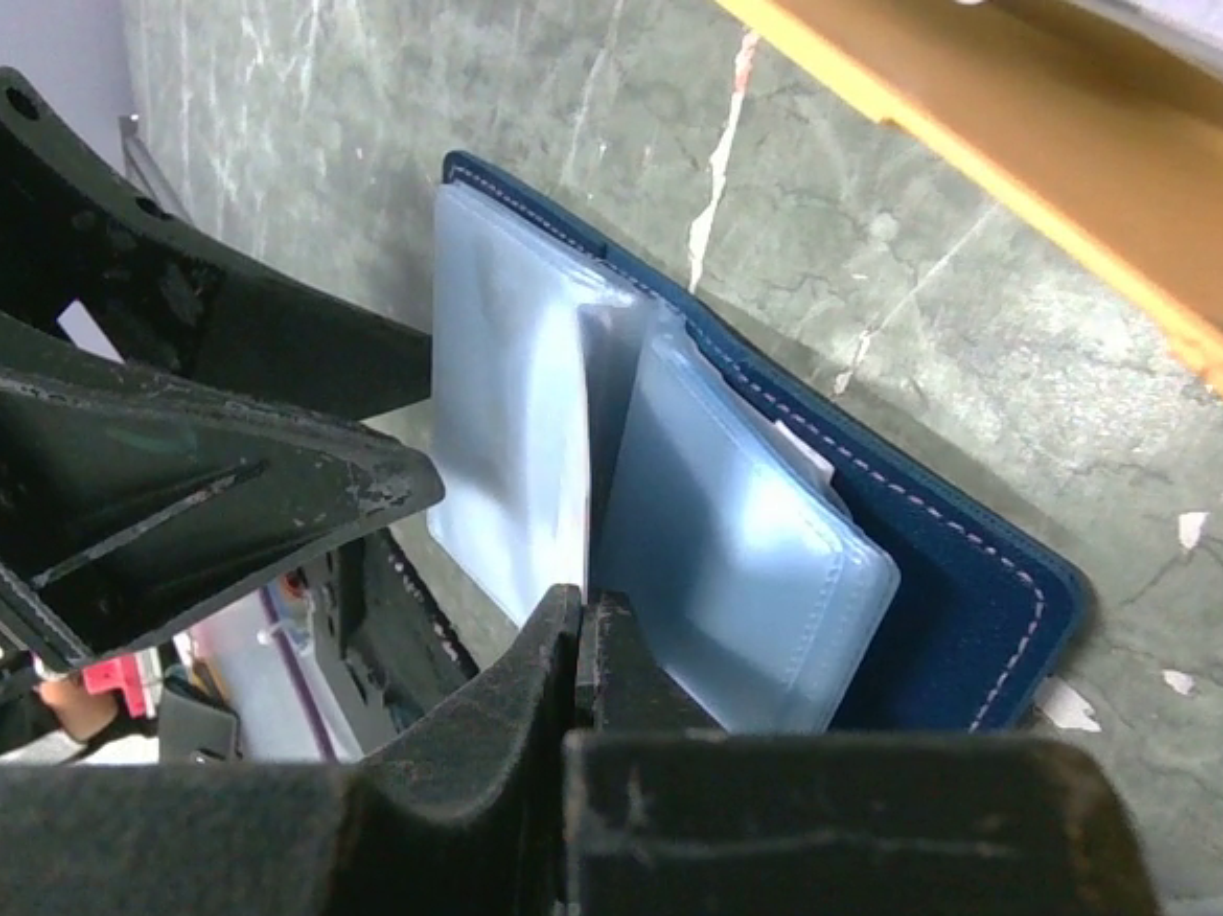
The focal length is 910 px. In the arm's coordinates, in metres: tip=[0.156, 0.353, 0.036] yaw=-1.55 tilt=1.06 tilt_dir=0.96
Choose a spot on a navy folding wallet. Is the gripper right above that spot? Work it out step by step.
Navy folding wallet: at (989, 607)
Where the gripper would land: (660, 591)
Offset right in the image ≈ 0.055 m
Offset up in the image ≈ 0.016 m
Image right, in the arm's axes = (cos(yaw), sin(yaw)) = (cos(-1.55), sin(-1.55)) = (0.021, -1.000)
Image up, in the arm's axes = (-sin(yaw), cos(yaw)) = (1.000, 0.021)
Move = offset right × image right + offset up × image up = 0.055 × (0.021, -1.000) + 0.016 × (1.000, 0.021) = (0.017, -0.055) m
Target = tip + move = (0.156, 0.353) + (0.017, -0.055) = (0.173, 0.298) m
Length of the move = √(0.017² + (-0.055)²) = 0.058 m
Lined up (within 0.02 m)? 0.058 ≥ 0.02, so no
